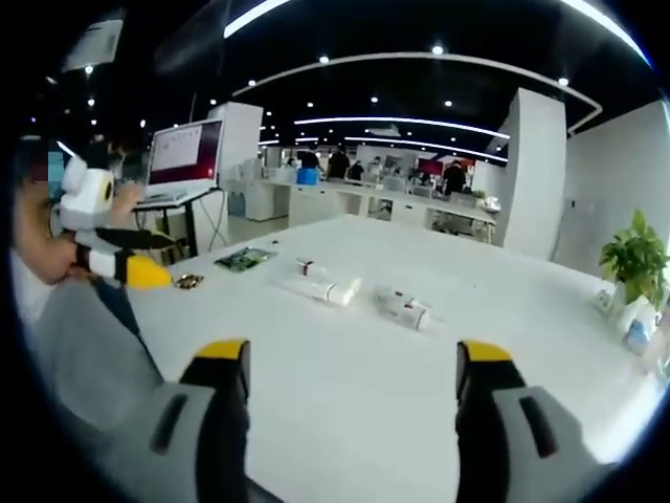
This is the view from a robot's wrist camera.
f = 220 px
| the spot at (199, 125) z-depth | 0.57 metres |
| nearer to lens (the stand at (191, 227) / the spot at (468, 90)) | The stand at (191, 227) |
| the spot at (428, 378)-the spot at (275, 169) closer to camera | The spot at (428, 378) |
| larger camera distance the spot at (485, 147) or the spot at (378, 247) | The spot at (485, 147) |
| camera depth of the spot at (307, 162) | 4.94 metres |
